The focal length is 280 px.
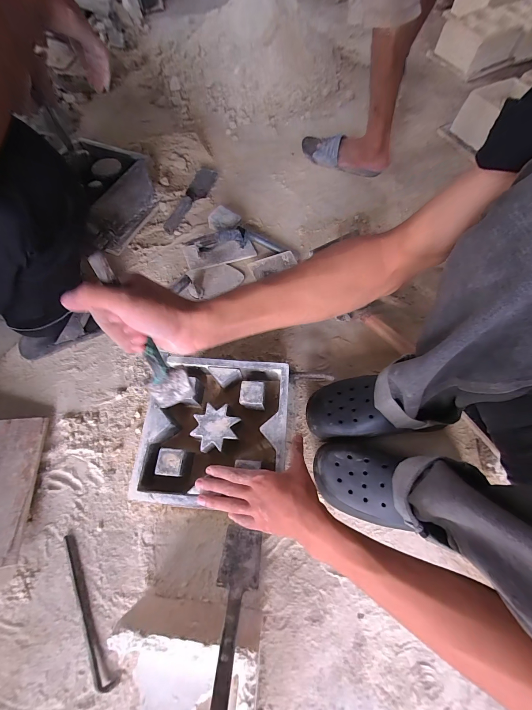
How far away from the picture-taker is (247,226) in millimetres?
798

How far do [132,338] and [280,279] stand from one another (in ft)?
0.547

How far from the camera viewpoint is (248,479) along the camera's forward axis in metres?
0.383

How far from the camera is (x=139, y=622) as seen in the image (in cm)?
38.5

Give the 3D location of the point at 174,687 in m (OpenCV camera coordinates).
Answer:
(-0.119, 0.435, 0.362)

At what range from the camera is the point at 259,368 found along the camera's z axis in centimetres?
48.1

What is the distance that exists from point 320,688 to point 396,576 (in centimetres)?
31.4

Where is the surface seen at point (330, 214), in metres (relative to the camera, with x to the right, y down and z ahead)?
(0.197, -0.423, 0.843)

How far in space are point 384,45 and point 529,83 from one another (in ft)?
2.280

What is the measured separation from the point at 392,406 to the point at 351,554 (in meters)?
0.210

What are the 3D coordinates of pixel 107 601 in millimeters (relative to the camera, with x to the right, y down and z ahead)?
(-262, 408, 460)

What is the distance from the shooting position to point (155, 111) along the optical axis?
1009mm

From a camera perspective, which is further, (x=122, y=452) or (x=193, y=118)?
(x=193, y=118)

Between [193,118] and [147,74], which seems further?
[147,74]

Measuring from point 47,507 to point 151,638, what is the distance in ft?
1.021

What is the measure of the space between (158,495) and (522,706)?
40.3 centimetres

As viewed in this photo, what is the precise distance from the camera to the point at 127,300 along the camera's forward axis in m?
0.232

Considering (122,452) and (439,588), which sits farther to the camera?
(122,452)

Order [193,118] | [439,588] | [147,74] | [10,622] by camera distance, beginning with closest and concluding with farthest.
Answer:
[439,588], [10,622], [193,118], [147,74]

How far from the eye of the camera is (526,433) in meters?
0.321

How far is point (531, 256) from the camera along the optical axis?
0.152 metres

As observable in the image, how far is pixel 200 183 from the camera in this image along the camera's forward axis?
840 millimetres

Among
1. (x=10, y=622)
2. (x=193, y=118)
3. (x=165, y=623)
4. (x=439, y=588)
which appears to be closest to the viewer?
(x=439, y=588)
